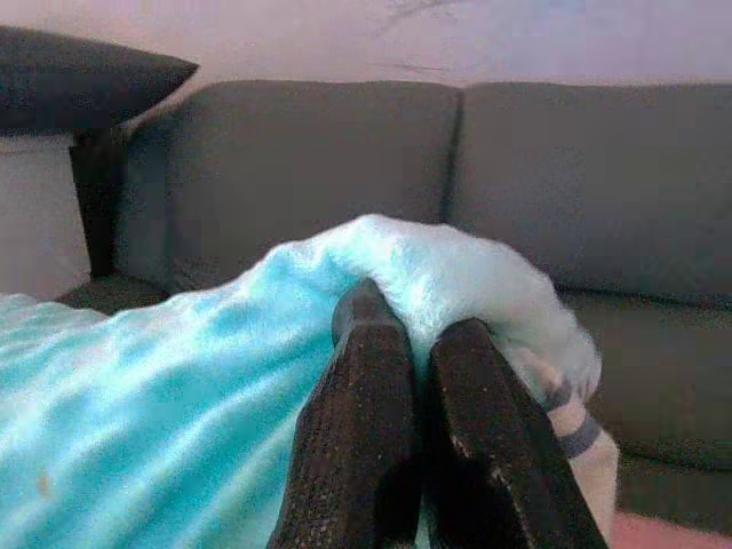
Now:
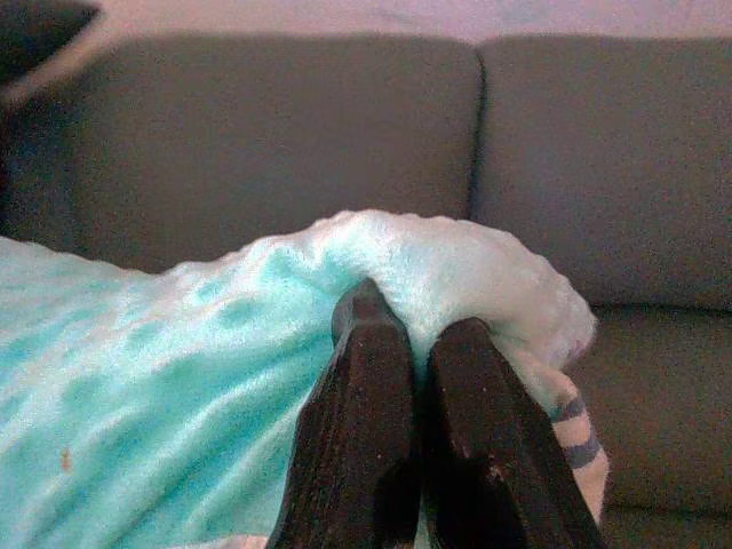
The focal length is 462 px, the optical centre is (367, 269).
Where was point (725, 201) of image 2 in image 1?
[642, 210]
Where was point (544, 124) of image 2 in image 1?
[510, 151]
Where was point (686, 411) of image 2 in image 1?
[611, 365]
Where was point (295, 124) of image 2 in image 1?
[328, 149]
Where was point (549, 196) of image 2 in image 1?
[512, 204]
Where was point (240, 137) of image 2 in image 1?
[289, 158]
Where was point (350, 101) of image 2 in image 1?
[368, 133]
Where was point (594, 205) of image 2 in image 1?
[545, 211]
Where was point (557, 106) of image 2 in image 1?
[520, 139]
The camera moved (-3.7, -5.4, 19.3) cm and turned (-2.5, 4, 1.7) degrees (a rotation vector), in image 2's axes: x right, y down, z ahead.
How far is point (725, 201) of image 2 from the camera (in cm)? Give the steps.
In image 1: (642, 210)
Lens distortion: small
Without the rotation = (642, 210) rotated by (2.5, -4, -1.7) degrees = (600, 185)
Disparity in x = 600 - 725 = -125 px
Pixels from centre = 600 - 367 = 233 px
Depth = (focal length · move right - pixels from centre · move ahead) / disparity = (462 · (-3.7) - 233 · 19.3) / (-125) = (-1709.4 - 4496.9) / (-125) = -6206.3 / (-125) = 49.7 cm
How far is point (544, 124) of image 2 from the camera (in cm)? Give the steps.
In image 1: (510, 151)
Lens distortion: small
Without the rotation = (510, 151) rotated by (2.5, -4, -1.7) degrees = (473, 128)
Disparity in x = 473 - 544 = -71 px
Pixels from centre = 473 - 367 = 106 px
Depth = (focal length · move right - pixels from centre · move ahead) / disparity = (462 · (-3.7) - 106 · 19.3) / (-71) = (-1709.4 - 2045.8) / (-71) = -3755.2 / (-71) = 52.9 cm
